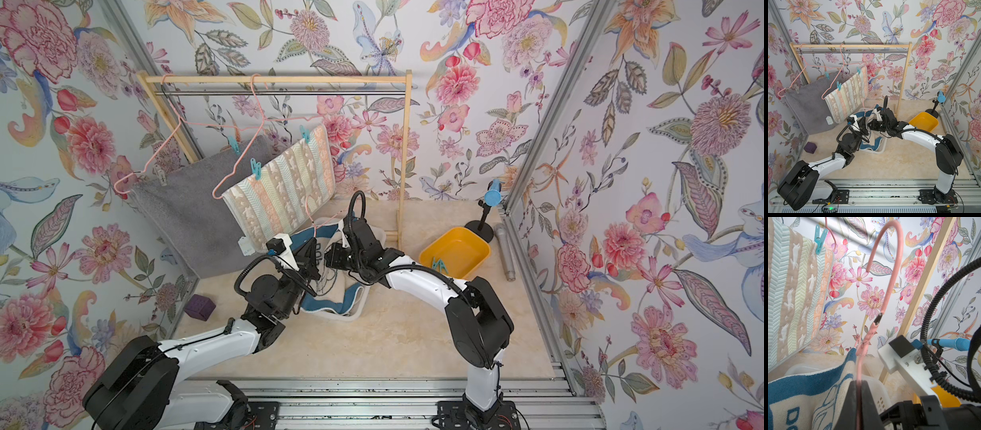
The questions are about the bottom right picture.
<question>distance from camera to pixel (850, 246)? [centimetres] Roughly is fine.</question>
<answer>43 centimetres</answer>
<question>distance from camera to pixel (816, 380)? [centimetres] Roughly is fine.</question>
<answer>24 centimetres</answer>
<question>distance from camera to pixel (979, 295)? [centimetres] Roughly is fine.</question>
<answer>69 centimetres</answer>
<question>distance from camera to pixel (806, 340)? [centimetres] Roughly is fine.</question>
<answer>34 centimetres</answer>
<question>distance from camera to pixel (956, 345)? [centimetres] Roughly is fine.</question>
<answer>51 centimetres</answer>
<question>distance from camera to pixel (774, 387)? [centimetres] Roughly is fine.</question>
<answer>20 centimetres</answer>
